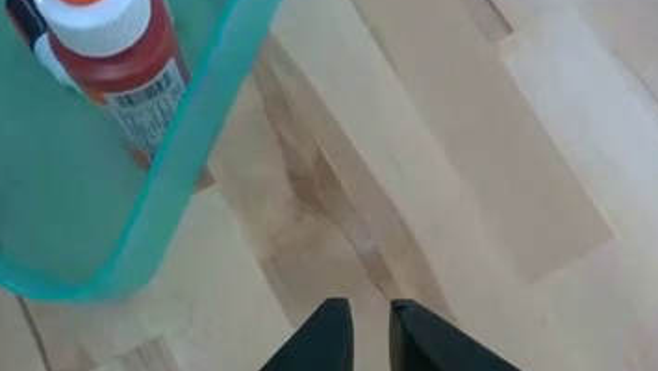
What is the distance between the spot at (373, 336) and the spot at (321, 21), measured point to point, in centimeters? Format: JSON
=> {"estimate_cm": 13.7}
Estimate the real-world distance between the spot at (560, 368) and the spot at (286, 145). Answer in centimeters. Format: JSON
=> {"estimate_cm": 13.8}
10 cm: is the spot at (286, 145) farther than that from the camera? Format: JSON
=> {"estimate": true}
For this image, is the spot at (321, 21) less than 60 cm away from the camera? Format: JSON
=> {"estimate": true}
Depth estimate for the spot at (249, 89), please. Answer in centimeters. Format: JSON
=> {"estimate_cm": 25.8}
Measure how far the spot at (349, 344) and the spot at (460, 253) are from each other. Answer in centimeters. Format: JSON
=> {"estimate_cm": 16.0}
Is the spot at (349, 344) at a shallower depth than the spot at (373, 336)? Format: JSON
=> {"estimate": true}
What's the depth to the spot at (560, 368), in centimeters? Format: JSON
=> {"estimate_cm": 22.7}
